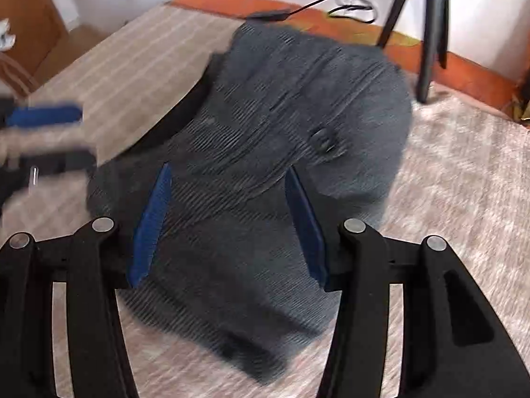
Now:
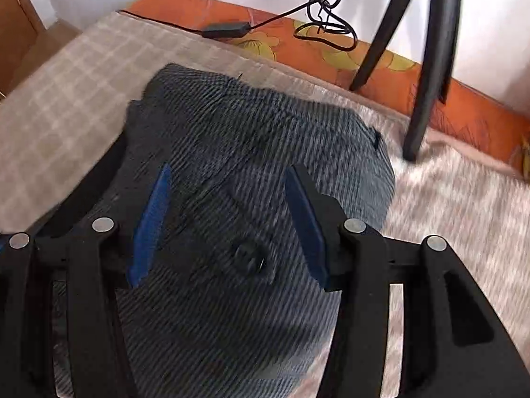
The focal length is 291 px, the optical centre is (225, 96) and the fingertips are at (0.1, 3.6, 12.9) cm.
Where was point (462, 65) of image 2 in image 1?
[457, 40]
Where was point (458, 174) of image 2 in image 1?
[460, 114]
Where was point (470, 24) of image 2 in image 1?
[460, 7]
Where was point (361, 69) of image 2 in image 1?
[379, 42]
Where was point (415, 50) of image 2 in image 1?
[418, 28]
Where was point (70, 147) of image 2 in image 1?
[137, 104]
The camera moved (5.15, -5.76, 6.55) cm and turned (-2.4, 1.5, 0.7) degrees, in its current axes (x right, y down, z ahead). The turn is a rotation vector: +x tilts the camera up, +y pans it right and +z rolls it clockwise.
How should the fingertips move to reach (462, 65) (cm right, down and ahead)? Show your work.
In image 1: (457, 40)
Lens distortion: too large to triangulate
Estimated depth ≈ 21.1 cm
Right of the camera ≈ 23.1 cm
Down from the camera ≈ -3.0 cm
Offset = (right, down, depth) - fingertips = (23.1, -3.0, 21.1) - (0.1, 3.6, 12.9) = (23.0, -6.6, 8.2) cm
Between the fingers? no
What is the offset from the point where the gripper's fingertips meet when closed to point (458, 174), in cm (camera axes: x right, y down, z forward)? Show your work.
In image 1: (460, 114)
Lens distortion: too large to triangulate
Estimated depth ≈ 17.2 cm
Right of the camera ≈ 19.0 cm
Down from the camera ≈ 6.3 cm
Offset = (right, down, depth) - fingertips = (19.0, 6.3, 17.2) - (0.1, 3.6, 12.9) = (18.9, 2.7, 4.3) cm
Between the fingers? no
